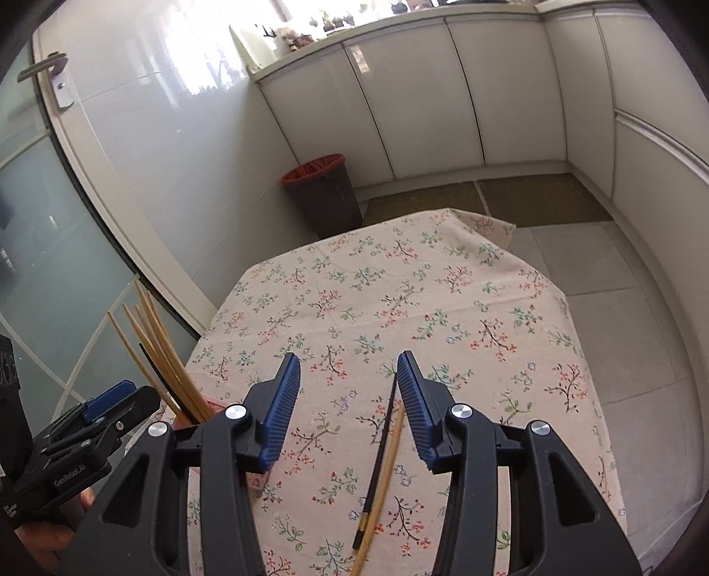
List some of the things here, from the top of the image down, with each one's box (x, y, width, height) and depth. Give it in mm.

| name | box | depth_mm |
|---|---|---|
| white kitchen cabinet | [346, 21, 137, 158] | 767 |
| white kitchen cabinet | [261, 47, 132, 140] | 923 |
| brown trash bin | [282, 154, 80, 85] | 933 |
| brown floor mat | [479, 174, 133, 53] | 780 |
| brown floor mat | [362, 182, 123, 44] | 990 |
| floral tablecloth | [187, 209, 438, 367] | 366 |
| wooden chopstick | [349, 403, 56, 173] | 223 |

